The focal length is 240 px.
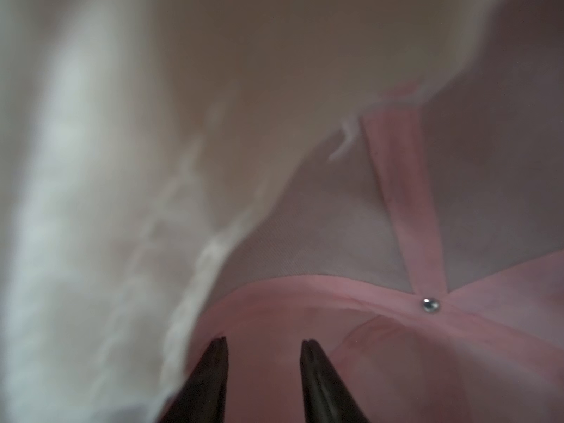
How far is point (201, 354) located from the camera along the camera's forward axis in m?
0.17

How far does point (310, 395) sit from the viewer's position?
7.7cm

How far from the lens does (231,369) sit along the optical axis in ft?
0.51

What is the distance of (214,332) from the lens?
17.6cm
